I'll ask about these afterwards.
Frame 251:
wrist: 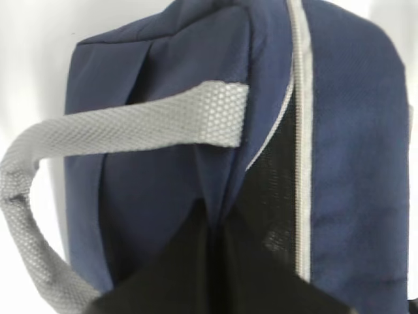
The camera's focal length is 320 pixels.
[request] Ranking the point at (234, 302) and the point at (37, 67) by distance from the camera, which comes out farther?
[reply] the point at (37, 67)
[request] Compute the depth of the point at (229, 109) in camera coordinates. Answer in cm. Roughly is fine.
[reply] 10 cm
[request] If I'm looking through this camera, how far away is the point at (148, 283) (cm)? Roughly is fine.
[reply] 6 cm
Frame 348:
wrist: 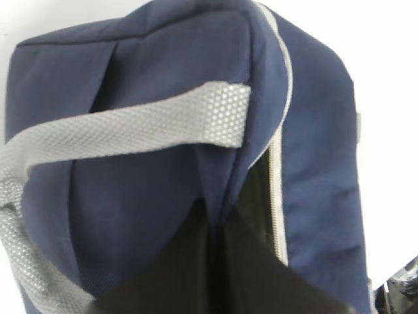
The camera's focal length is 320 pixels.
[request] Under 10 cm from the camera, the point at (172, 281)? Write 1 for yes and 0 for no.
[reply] 1
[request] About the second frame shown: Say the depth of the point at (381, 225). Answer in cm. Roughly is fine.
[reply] 55 cm
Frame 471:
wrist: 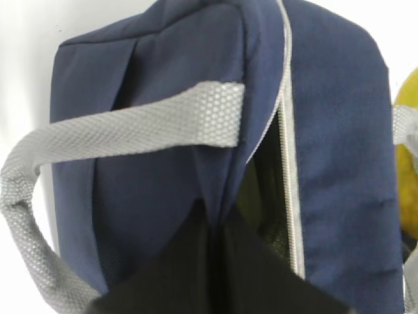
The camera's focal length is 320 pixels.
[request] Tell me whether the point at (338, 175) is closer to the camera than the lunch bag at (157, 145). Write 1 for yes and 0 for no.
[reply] 0
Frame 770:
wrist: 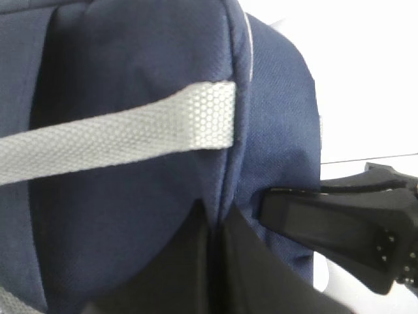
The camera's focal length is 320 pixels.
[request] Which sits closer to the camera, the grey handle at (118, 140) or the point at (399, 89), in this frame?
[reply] the grey handle at (118, 140)
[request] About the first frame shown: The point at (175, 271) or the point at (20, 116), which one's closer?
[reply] the point at (175, 271)
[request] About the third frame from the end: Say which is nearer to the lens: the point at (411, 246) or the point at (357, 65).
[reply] the point at (357, 65)
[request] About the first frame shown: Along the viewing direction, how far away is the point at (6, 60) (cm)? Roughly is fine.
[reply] 27 cm
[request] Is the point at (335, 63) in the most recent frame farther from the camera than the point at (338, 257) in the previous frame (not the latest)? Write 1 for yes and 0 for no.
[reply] 1
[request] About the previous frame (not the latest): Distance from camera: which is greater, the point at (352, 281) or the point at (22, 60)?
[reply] the point at (22, 60)
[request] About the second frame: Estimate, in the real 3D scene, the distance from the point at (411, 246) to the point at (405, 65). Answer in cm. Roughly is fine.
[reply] 33 cm
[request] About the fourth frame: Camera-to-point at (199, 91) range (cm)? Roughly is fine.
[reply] 10 cm
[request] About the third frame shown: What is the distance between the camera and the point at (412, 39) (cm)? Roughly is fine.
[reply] 47 cm
